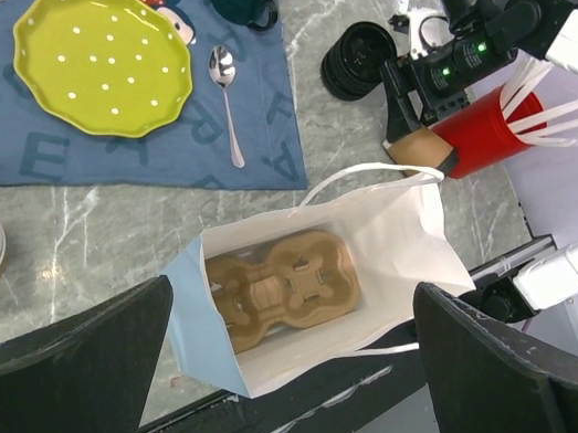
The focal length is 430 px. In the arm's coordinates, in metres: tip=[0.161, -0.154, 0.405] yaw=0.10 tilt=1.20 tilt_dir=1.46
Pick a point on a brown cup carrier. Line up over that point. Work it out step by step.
Brown cup carrier: at (303, 287)
Going straight down, the gripper lands at: (141, 334)
Gap right in the image: about 0.179 m
Gap up in the image: about 0.060 m
Image right, in the arm's axes = (cos(yaw), sin(yaw)) = (cos(0.10), sin(0.10)) = (0.995, 0.100)
Image up, in the arm's axes = (-sin(yaw), cos(yaw)) = (-0.100, 0.995)
Move = gap right * image right + gap up * image up = 0.179 * (0.995, 0.100) + 0.060 * (-0.100, 0.995) = (0.172, 0.078) m
New position = tip + move = (0.161, -0.154) + (0.172, 0.078) = (0.333, -0.076) m
Length of the move = sqrt(0.172^2 + 0.078^2) = 0.189 m
Lined up to begin with (within 0.02 m)? 0.189 >= 0.02, so no
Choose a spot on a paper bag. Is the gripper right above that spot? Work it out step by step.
Paper bag: at (389, 224)
Going straight down, the gripper lands at: (141, 334)
Gap right in the image: about 0.195 m
Gap up in the image: about 0.104 m
Image right, in the arm's axes = (cos(yaw), sin(yaw)) = (cos(0.10), sin(0.10)) = (0.995, 0.100)
Image up, in the arm's axes = (-sin(yaw), cos(yaw)) = (-0.100, 0.995)
Move = gap right * image right + gap up * image up = 0.195 * (0.995, 0.100) + 0.104 * (-0.100, 0.995) = (0.184, 0.123) m
New position = tip + move = (0.161, -0.154) + (0.184, 0.123) = (0.345, -0.031) m
Length of the move = sqrt(0.184^2 + 0.123^2) = 0.221 m
Lined up (within 0.02 m)? 0.221 >= 0.02, so no
